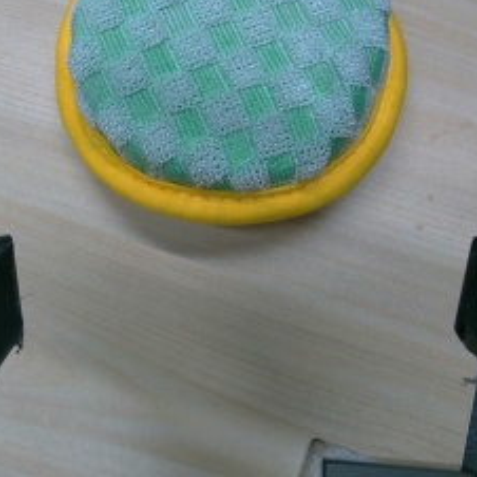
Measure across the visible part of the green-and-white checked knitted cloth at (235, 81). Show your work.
True size ≈ 9.3 cm
Endpoints: (77, 81), (380, 81)
Apparent size = 380 − 77 = 303 px
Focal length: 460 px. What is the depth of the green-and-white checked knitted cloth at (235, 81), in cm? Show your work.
Distance = focal length × true size ÷ apparent size = 460 × 9.3 ÷ 303 = 14.1 cm
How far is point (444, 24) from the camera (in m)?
0.18
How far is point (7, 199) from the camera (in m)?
0.16
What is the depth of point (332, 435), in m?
0.14
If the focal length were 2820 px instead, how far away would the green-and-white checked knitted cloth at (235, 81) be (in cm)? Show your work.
Distance = focal length × true size ÷ apparent size = 2820 × 9.3 ÷ 303 = 86.6 cm
